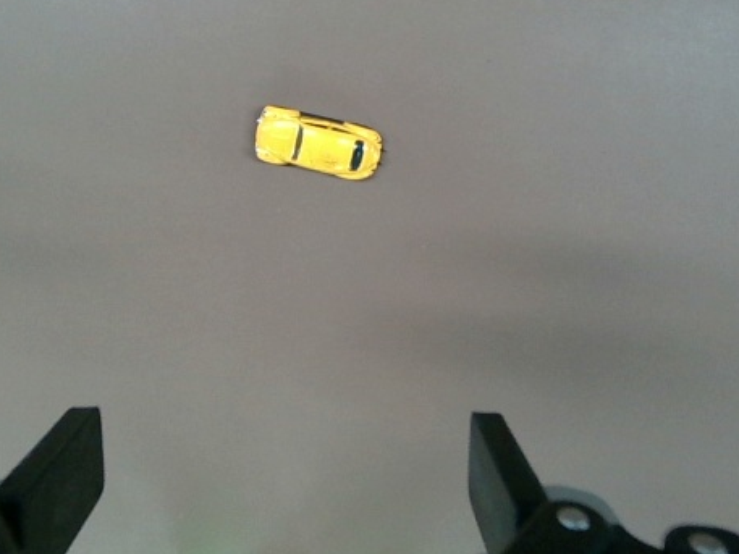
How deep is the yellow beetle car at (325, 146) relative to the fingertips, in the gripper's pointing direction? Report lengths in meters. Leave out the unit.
0.355
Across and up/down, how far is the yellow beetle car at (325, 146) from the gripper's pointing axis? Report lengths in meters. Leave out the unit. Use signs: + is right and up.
(0.009, 0.061)
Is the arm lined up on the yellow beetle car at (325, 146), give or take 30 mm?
no
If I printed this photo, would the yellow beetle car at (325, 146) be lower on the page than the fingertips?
no
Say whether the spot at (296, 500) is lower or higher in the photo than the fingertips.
lower
